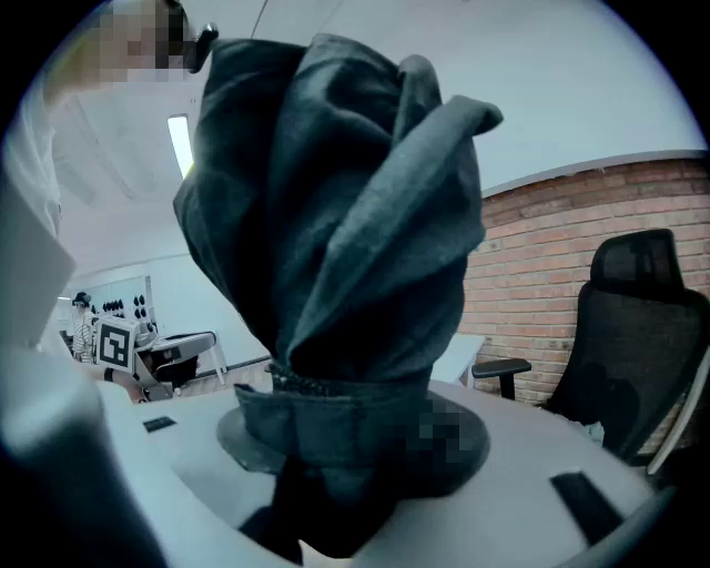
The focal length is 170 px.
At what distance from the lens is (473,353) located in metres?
0.619

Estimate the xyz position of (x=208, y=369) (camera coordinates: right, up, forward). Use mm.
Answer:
(-2329, -1304, 2010)

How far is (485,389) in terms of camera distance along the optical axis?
28.35 inches

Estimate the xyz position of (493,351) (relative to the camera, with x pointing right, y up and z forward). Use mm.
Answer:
(711, -325, 693)

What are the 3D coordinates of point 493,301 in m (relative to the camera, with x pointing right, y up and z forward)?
(0.675, -0.065, 0.686)

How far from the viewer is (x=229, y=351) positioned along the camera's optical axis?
2355 mm

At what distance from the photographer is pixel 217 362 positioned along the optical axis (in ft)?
6.953

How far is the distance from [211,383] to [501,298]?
3.339 meters

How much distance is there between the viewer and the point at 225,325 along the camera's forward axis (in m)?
2.369

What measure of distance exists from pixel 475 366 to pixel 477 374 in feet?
0.146

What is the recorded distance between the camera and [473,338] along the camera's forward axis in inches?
29.36

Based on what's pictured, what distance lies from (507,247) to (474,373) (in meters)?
0.570

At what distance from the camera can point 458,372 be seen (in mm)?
531

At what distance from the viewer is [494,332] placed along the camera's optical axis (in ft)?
2.258

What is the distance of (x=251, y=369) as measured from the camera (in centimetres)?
236.3
